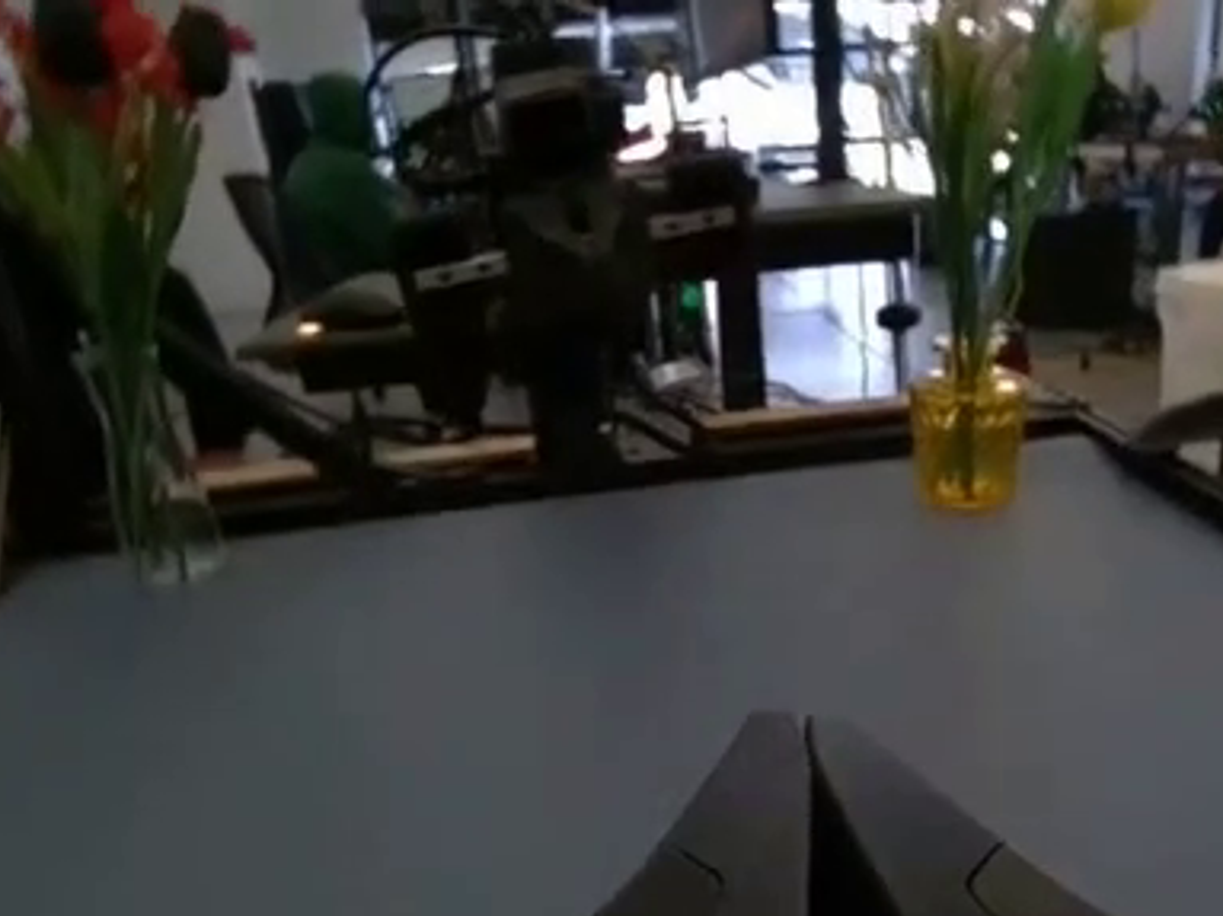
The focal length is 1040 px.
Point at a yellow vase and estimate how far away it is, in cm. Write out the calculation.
Location: (969, 416)
Edges: (969, 384), (969, 512)
Size in the image = 512 - 384 = 128 px
Physical size: about 7.8 cm
Depth = focal length * physical size / size in the image = 1040 * 7.8 / 128 = 63.4 cm
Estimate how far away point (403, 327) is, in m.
1.081
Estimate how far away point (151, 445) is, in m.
0.618
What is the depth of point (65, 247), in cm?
54.9
